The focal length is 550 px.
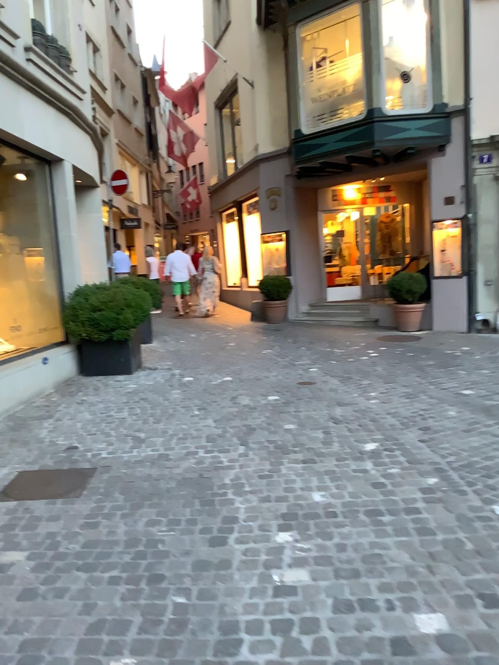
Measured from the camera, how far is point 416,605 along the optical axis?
2062 mm

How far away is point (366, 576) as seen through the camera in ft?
7.45

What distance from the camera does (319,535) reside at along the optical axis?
2648 mm

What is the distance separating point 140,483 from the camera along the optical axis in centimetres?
337

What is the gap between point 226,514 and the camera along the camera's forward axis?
2.92 metres

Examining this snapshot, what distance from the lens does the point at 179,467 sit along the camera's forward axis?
3598 mm

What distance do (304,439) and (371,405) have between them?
112 cm

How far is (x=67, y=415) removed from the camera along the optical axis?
488 centimetres

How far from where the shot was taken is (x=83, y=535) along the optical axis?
2.73 meters

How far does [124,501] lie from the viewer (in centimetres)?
312

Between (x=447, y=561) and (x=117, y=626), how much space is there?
138 cm

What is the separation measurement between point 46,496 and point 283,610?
1744 millimetres

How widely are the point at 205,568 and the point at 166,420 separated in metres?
2.36

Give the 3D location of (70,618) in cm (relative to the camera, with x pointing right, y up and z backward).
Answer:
(-66, -109, -205)

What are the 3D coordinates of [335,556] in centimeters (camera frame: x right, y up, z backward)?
(39, -102, -245)

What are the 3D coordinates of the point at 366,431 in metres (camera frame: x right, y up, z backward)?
(0.91, -0.82, -4.24)
